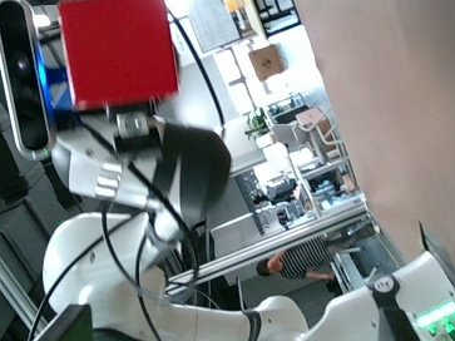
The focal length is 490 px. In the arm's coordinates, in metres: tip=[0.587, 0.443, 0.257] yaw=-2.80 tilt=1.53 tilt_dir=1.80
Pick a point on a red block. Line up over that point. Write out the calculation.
Red block: at (117, 39)
Going straight down, the gripper lands: right of the image
Gap right in the image ≈ -0.149 m
Gap up in the image ≈ -0.142 m
Image right, in the arm's axes = (cos(yaw), sin(yaw)) = (cos(-2.80), sin(-2.80)) = (-0.942, -0.335)
Image up, in the arm's axes = (-sin(yaw), cos(yaw)) = (0.335, -0.942)
Move = gap right × image right + gap up × image up = -0.149 × (-0.942, -0.335) + (-0.142) × (0.335, -0.942) = (0.093, 0.184) m
Target = tip + move = (0.587, 0.443) + (0.093, 0.184) = (0.680, 0.627) m
Distance to move = √(0.093² + 0.184²) = 0.206 m
Lined up already (within 0.02 m)? 0.206 ≥ 0.02, so no
